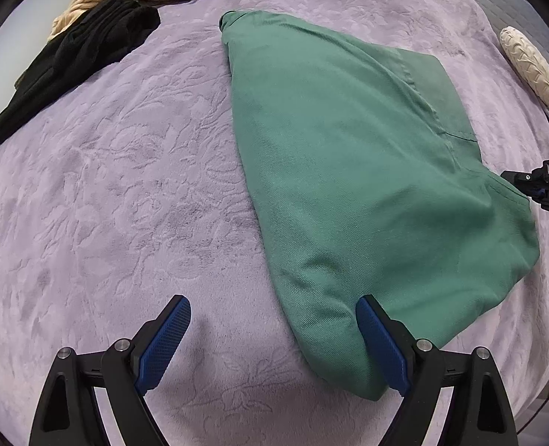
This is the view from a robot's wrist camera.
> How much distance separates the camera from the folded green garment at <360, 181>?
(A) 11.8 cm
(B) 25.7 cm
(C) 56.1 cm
A
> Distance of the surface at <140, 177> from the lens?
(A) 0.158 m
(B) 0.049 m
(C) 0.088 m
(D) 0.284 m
A
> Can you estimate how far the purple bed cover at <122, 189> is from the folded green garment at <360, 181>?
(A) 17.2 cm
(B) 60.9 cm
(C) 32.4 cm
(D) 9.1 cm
A
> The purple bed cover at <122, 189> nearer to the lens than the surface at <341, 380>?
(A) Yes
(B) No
B
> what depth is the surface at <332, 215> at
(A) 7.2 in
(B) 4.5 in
B
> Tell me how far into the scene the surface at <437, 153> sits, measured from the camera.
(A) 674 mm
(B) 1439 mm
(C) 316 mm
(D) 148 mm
D
